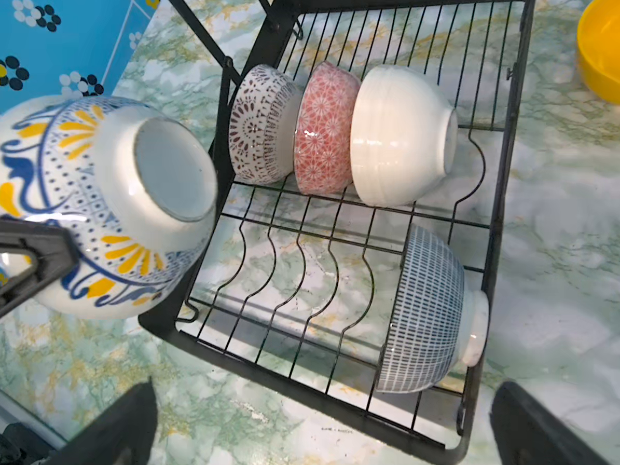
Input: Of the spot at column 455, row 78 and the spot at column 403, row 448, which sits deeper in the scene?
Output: spot at column 455, row 78
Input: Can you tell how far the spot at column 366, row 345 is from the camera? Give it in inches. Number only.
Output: 12.6
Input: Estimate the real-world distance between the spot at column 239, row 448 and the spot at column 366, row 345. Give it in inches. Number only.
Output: 5.8
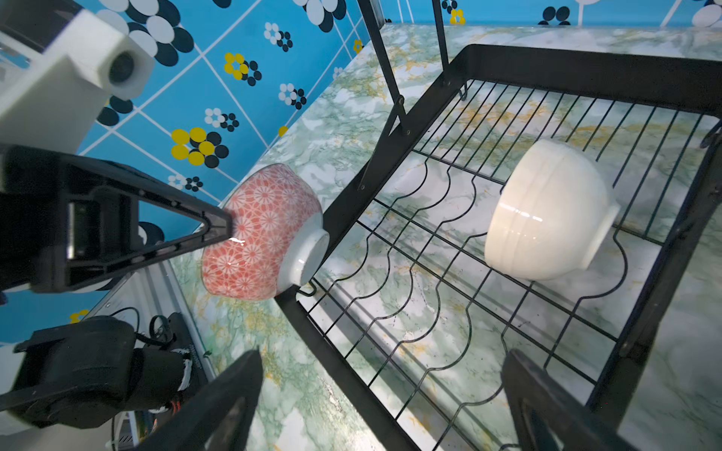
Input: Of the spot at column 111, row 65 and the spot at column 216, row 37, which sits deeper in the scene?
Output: spot at column 216, row 37
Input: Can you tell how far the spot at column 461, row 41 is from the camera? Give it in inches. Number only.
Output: 19.7
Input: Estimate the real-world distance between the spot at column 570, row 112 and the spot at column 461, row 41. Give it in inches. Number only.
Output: 11.0
